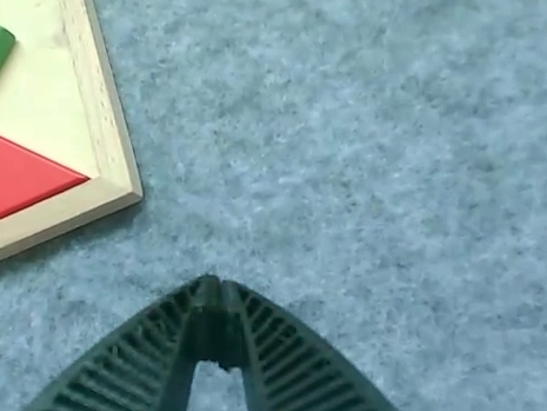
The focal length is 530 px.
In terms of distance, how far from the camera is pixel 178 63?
176mm

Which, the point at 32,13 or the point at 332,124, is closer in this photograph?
the point at 332,124

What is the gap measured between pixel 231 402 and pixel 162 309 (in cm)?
4.6

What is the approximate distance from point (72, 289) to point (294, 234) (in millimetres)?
72

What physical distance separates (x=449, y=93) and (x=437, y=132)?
0.040 ft

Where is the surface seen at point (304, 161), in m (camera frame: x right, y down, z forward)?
(0.009, -0.013, 0.158)

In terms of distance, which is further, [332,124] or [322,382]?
[332,124]

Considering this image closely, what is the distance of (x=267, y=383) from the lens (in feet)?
0.31

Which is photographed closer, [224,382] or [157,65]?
[224,382]

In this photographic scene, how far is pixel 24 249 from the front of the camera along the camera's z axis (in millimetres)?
166

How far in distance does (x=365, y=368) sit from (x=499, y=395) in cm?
3.2

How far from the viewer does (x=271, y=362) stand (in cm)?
9.9

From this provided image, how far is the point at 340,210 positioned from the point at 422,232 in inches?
0.91

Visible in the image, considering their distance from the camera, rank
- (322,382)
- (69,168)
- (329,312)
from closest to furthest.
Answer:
(322,382), (329,312), (69,168)

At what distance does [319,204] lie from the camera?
0.504 feet

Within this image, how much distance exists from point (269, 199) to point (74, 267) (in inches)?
2.59

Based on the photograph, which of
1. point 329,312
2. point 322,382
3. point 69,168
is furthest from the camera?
point 69,168

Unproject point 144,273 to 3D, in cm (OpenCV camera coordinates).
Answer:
(-3.9, 2.1, 16.0)

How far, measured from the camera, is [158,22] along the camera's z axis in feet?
0.60

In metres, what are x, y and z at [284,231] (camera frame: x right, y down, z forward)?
(0.003, 0.007, 0.154)

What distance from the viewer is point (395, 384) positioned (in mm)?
138

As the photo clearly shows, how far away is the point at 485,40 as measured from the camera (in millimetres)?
155

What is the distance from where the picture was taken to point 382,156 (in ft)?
0.50
